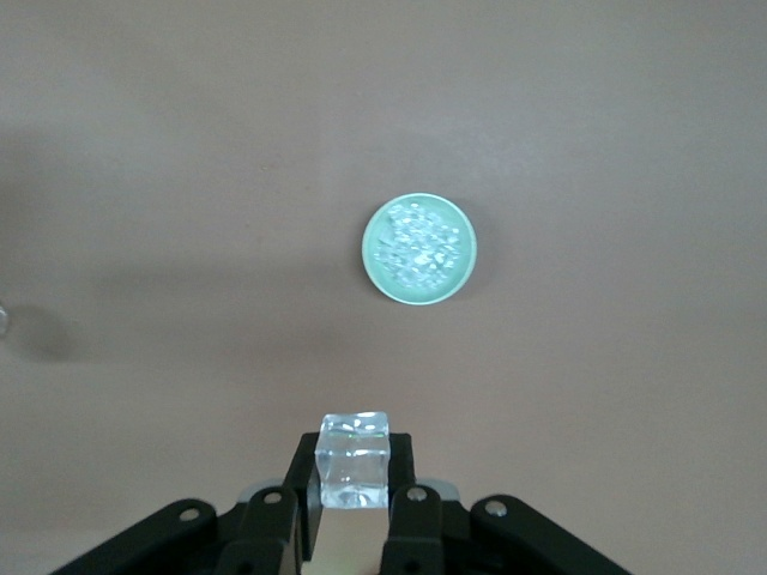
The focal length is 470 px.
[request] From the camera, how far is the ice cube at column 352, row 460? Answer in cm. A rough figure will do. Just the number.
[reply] 14
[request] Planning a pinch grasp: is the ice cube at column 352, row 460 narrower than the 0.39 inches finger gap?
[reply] no
